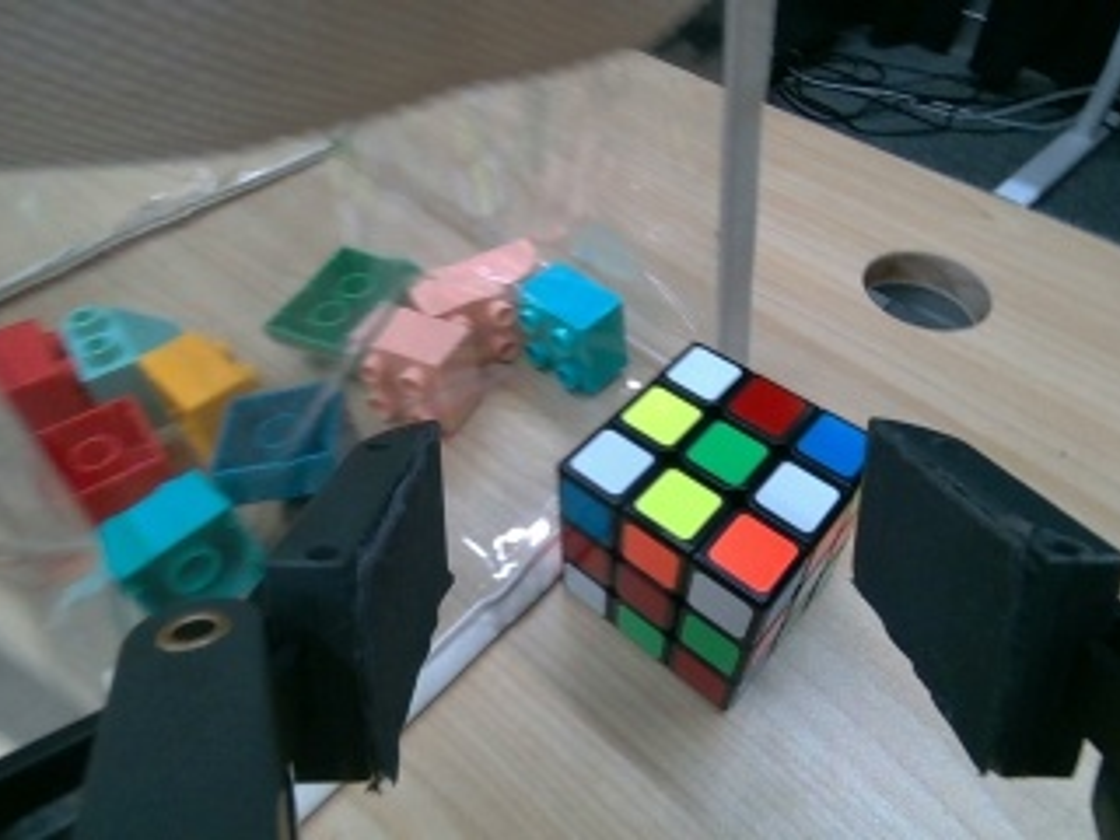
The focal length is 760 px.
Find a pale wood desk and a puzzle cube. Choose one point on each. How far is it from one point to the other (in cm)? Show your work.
Pale wood desk: pixel (1072, 421), depth ≈ 25.9 cm
Puzzle cube: pixel (708, 519), depth ≈ 16.3 cm
Offset across the image ≈ 14.1 cm
Depth offset = 25.9 - 16.3 = 9.6 cm
Total distance = √(offset across the image² + depth offset²) = √(14.1² + 9.6²) = 17.1 cm
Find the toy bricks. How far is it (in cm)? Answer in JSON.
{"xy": [281, 397], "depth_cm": 21.6}
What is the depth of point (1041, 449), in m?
0.251
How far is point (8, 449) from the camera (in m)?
0.246
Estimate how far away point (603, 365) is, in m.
0.257
